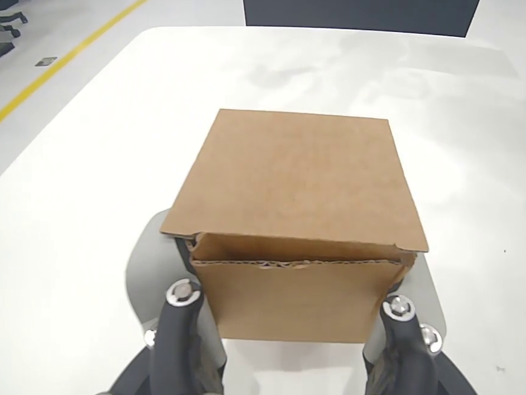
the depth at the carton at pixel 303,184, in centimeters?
10.5
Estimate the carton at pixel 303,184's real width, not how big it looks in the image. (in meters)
0.084
